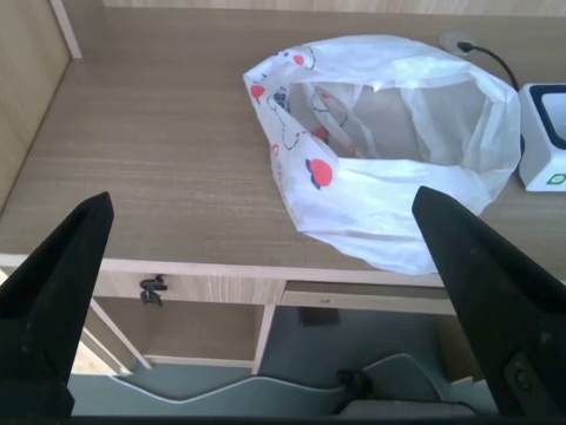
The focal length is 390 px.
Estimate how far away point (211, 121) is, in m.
0.506
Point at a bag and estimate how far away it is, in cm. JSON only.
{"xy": [380, 130], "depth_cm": 49.3}
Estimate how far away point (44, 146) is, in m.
0.482
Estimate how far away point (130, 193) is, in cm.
44.2
